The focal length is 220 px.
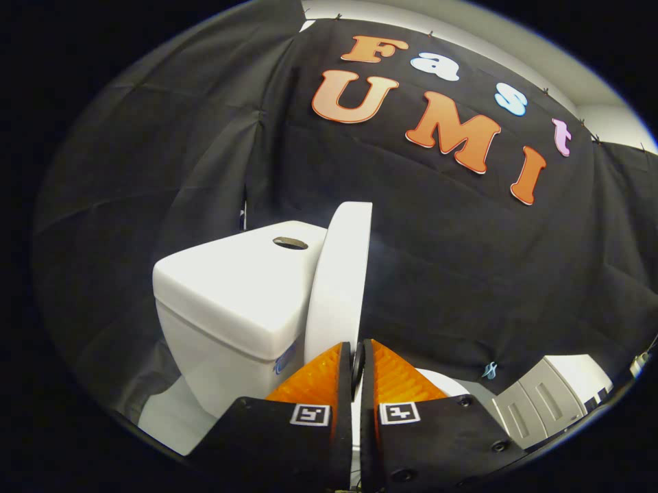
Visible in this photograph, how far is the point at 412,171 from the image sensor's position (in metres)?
0.895

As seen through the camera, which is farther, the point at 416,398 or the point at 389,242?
the point at 389,242

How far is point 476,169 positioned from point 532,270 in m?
0.735

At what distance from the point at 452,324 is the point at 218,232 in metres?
1.431

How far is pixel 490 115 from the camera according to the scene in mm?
669

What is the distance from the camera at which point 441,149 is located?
2.686 ft

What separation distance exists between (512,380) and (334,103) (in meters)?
2.651

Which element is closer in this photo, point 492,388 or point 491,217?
point 491,217

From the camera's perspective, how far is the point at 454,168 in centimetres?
82.9

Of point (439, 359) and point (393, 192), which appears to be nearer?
point (393, 192)

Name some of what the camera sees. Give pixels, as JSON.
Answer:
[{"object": "tank", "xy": [235, 295]}]

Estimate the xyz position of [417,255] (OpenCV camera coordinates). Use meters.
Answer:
(0.426, 0.051, 1.015)

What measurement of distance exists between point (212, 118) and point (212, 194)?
0.433 metres

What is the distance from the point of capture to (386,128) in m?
0.856

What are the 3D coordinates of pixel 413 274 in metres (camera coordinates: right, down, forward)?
(0.425, 0.166, 1.052)

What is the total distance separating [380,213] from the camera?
39.76 inches

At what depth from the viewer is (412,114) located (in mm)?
794

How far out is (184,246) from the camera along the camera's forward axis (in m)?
0.941
